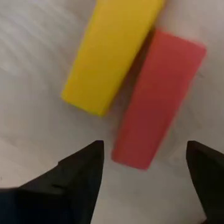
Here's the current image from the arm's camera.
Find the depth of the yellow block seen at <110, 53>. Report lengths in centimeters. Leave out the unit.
8.8
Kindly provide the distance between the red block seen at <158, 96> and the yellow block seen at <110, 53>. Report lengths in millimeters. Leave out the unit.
30
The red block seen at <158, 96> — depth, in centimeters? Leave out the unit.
9.5
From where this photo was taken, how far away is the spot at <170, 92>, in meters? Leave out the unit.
0.093
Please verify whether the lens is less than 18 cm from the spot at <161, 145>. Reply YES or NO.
YES
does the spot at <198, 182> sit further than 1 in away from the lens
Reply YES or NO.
YES
